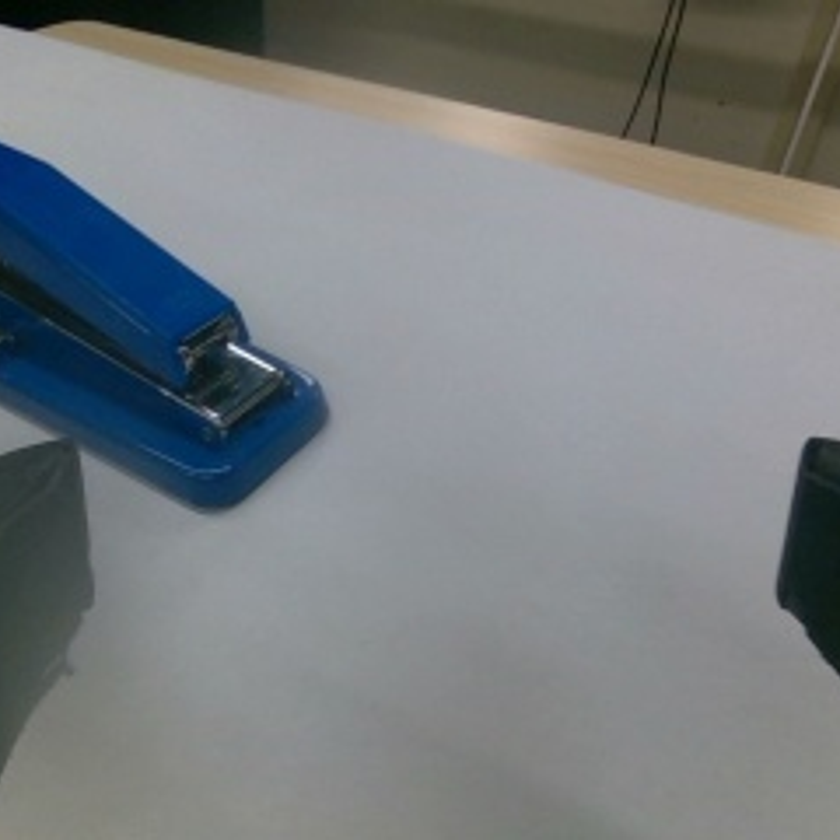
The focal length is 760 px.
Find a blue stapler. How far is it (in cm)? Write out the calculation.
Location: (71, 320)
Opposite edges: (24, 411), (150, 239)
Size in the image = sqrt((150 - 24)^2 + (411 - 239)^2) = 213 px
True size ≈ 6.0 cm
Depth = focal length * true size / size in the image = 760 * 6.0 / 213 = 21.4 cm
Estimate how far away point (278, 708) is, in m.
0.15
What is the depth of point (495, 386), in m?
0.22
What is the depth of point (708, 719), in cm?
14.6
